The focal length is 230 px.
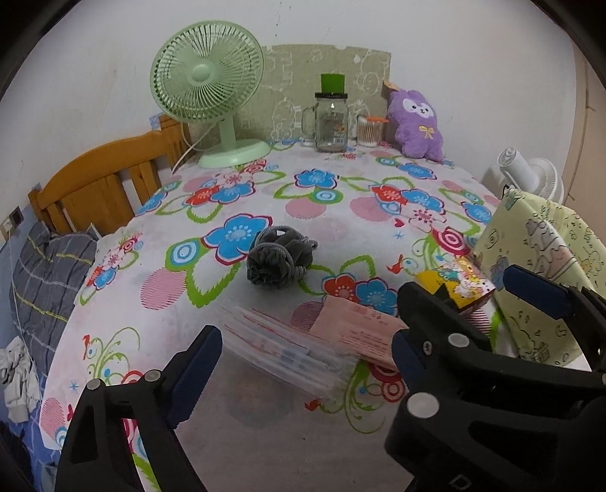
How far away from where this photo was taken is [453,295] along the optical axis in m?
0.161

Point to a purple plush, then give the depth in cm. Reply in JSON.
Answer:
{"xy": [417, 121], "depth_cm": 43.7}

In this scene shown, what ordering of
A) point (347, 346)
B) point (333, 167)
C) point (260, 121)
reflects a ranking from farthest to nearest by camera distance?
point (260, 121) → point (333, 167) → point (347, 346)

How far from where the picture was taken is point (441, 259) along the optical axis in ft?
0.736

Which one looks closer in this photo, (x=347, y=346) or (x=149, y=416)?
(x=149, y=416)

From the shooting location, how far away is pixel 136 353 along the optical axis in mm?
151

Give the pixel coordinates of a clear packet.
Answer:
[288, 352]

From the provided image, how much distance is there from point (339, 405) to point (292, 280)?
107 mm

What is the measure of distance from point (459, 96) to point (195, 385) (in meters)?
0.861

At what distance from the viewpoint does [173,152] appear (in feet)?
1.697

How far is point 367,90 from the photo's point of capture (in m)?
0.483

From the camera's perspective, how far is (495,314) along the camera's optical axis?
0.547ft

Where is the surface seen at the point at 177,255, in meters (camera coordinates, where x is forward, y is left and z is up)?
(0.238, 0.146, 0.010)

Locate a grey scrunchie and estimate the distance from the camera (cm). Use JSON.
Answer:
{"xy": [278, 261], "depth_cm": 17.8}

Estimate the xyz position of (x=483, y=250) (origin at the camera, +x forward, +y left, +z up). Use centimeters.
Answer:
(19.2, -18.6, 1.5)

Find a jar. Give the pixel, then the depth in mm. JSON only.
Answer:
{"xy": [331, 121], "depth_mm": 426}

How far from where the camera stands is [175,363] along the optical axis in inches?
2.95

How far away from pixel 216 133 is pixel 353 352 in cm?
63.7

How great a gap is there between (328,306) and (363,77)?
611mm

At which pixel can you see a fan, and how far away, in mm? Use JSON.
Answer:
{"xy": [208, 83], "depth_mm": 282}

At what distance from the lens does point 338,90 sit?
1.276 feet
